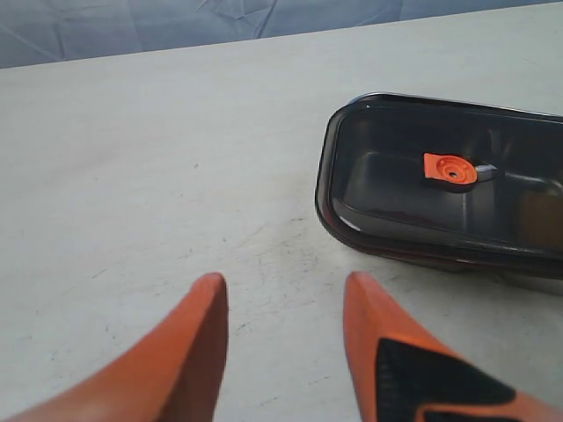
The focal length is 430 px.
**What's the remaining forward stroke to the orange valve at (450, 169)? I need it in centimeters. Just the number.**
26.9

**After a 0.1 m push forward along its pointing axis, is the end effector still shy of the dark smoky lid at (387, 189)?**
Yes

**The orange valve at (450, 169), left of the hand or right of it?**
right

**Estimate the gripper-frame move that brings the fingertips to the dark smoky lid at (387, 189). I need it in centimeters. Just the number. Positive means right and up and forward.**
9.8, -6.8, 27.9

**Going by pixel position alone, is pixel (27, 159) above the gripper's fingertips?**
Yes

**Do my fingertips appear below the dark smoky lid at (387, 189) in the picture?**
Yes

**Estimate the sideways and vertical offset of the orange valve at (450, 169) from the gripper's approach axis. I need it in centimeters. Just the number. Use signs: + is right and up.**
15.0, -4.5

